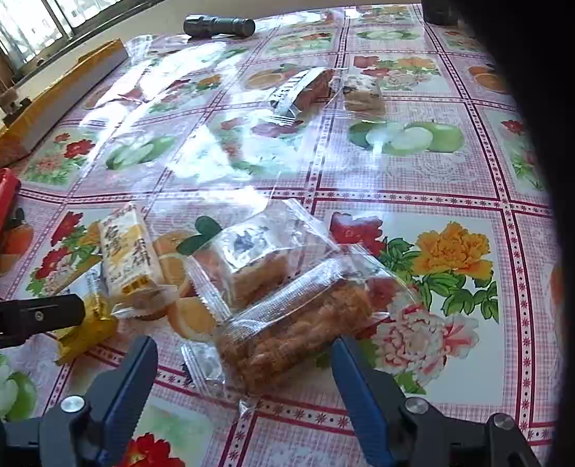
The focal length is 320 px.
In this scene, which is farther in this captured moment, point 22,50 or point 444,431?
point 22,50

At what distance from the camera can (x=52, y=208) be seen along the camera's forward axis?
0.860 feet

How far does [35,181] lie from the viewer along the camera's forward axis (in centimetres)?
28.3

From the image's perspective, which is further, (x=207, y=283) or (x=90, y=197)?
(x=90, y=197)

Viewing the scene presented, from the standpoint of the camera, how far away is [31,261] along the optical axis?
0.729ft

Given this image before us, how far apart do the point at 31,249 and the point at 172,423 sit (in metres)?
0.229

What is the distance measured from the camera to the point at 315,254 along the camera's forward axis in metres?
0.150

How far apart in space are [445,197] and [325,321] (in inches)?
4.17

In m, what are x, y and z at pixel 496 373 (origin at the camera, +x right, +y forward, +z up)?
(0.092, 0.107, -0.056)

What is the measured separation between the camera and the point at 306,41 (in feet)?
1.265

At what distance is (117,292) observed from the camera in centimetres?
15.7

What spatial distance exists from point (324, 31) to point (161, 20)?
1.033 meters

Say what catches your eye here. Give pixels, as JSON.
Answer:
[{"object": "clear-wrapped pastry", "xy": [294, 328]}]

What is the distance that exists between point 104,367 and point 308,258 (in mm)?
127

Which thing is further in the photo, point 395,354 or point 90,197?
point 90,197

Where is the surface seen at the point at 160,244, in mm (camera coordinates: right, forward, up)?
(-82, 198, -6)

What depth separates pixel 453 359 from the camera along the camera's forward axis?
11.7 centimetres

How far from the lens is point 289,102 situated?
24.9 cm
